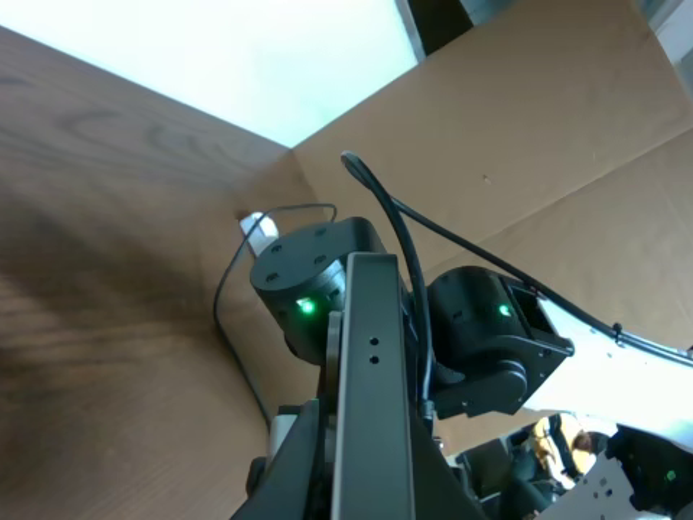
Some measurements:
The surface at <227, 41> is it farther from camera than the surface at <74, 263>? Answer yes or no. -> yes
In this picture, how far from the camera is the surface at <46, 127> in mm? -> about 462 mm
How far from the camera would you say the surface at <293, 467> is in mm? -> about 71 mm
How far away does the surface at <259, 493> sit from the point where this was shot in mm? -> about 62 mm
